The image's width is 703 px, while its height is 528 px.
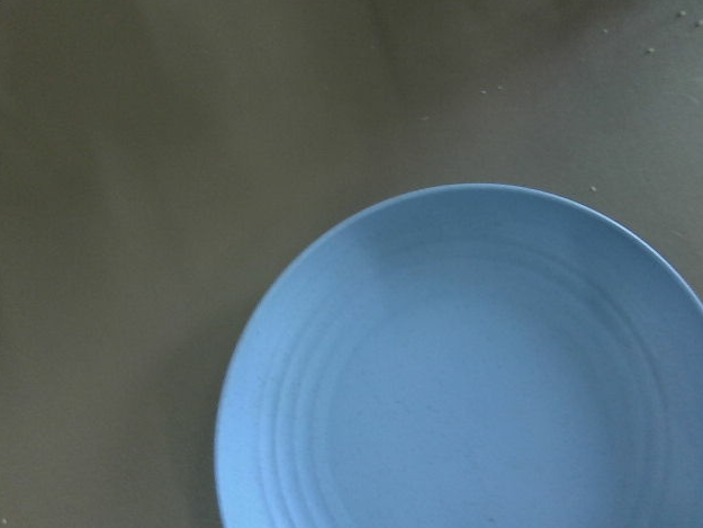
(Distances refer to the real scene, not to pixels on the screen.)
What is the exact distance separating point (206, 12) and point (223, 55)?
0.075 ft

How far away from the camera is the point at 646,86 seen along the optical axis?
25.6cm

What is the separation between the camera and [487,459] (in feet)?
0.790

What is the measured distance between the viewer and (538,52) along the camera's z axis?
256 mm

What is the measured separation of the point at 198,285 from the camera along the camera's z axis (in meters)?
0.247

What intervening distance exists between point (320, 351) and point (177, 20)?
17.3 centimetres

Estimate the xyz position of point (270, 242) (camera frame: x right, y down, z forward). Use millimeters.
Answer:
(-39, -10, 249)

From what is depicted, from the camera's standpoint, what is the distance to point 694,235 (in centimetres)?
25.4

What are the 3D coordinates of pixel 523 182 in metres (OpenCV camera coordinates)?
(0.084, -0.039, 0.254)

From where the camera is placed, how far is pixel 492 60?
0.255 m

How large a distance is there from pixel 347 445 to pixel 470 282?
9.5cm

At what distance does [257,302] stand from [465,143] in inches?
4.95

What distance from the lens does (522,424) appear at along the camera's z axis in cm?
24.3

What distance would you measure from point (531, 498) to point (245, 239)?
17.9 centimetres

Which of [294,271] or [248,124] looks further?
[248,124]

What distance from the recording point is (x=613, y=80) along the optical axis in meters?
0.256

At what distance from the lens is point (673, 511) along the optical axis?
0.764 ft

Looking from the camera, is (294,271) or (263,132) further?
(263,132)

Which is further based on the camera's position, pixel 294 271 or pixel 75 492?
pixel 75 492

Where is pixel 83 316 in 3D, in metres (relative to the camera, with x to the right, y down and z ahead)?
(-0.125, 0.025, 0.245)

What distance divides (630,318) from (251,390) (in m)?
0.174
